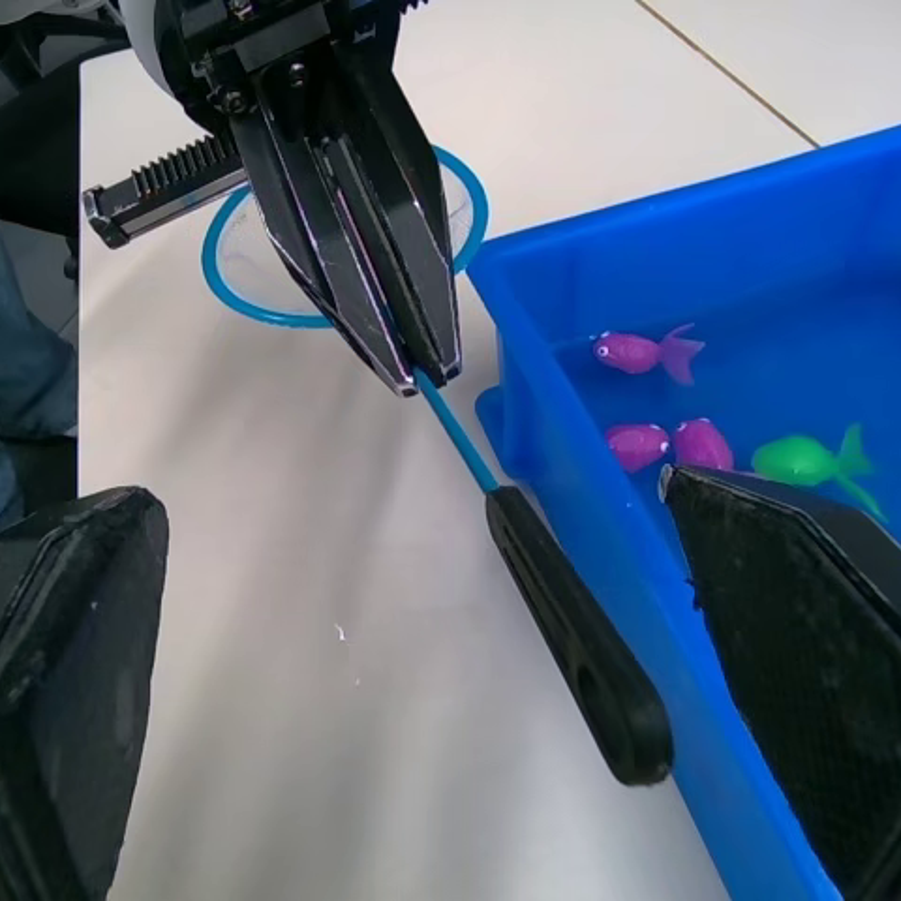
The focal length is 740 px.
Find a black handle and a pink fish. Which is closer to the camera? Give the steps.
Black handle: pixel (620, 704), depth ≈ 6.6 cm
Pink fish: pixel (633, 355), depth ≈ 26.7 cm
Compare the depths: 6.6 < 26.7
Closer to the camera: black handle
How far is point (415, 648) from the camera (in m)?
0.25
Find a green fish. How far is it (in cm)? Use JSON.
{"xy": [796, 460], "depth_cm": 23.7}
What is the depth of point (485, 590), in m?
0.26
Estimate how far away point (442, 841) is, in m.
0.21
